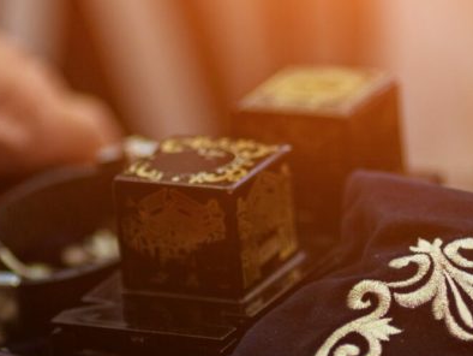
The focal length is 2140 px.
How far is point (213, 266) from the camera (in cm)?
66.4
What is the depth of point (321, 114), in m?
0.73
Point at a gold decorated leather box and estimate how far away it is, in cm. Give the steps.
Pixel: (205, 218)
Edges: (120, 249), (289, 188)
Apparent size = sqrt((289 - 120)^2 + (249 - 188)^2) = 180 px
Real size: about 5.6 cm
Distance from the camera = focal length * real size / apparent size = 2140 * 5.6 / 180 = 66.6 cm
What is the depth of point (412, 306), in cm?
63.1
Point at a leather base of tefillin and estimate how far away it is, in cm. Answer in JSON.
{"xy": [163, 331], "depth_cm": 66.2}
